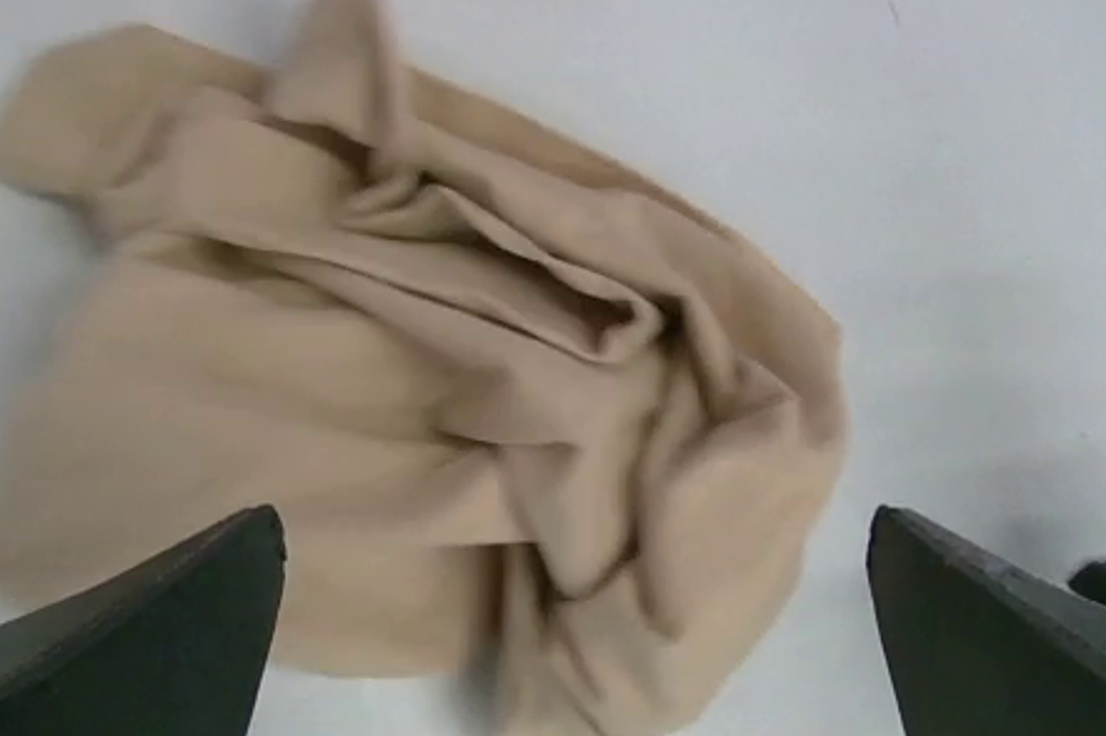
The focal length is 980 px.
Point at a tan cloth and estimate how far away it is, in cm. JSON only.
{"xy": [531, 406], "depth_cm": 28.2}
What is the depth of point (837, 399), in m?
0.307
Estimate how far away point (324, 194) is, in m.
0.313
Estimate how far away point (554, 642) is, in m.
0.301
